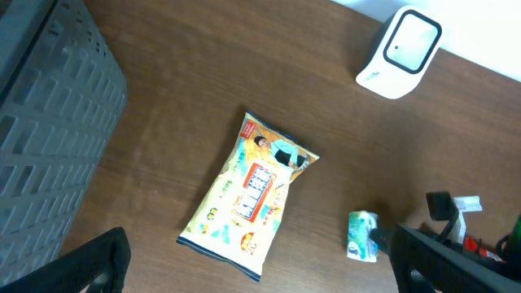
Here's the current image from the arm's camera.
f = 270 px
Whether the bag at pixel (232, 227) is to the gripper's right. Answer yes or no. no
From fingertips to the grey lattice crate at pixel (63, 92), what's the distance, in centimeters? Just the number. 23.4
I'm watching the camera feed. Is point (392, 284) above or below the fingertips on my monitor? below
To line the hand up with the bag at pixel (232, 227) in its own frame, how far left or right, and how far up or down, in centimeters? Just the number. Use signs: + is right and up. [-4.3, -20.9]
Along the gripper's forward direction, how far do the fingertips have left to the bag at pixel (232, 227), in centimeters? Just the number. 23.1
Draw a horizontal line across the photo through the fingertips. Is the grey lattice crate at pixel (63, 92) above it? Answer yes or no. yes
